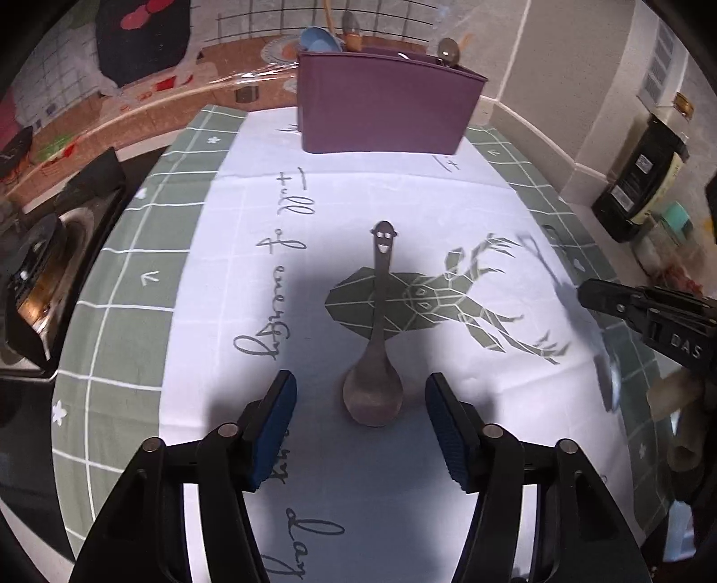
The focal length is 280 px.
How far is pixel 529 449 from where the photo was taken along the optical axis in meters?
0.066

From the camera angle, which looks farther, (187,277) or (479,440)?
(187,277)

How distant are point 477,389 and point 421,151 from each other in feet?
0.820

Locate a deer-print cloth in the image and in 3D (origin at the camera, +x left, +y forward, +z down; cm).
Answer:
(403,193), at (-3.7, 21.5, -9.1)

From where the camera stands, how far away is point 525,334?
0.156 m

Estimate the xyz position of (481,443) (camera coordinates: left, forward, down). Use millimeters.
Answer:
(-37, 70, 43)

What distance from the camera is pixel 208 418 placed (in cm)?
10.8

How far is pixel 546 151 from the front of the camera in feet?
0.872

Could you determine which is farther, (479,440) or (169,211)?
(169,211)

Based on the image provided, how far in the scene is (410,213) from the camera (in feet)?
0.663

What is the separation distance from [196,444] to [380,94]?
0.273 meters

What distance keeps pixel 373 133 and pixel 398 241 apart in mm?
133

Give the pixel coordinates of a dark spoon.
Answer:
[374, 395]

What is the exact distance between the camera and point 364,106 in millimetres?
203

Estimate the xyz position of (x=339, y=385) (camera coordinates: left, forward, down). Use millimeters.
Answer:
(10, 128, 39)

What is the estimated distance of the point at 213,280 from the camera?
0.149m

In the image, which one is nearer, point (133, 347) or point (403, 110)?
point (133, 347)

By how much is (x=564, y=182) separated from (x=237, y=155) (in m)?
0.381

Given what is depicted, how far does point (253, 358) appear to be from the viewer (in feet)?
0.425
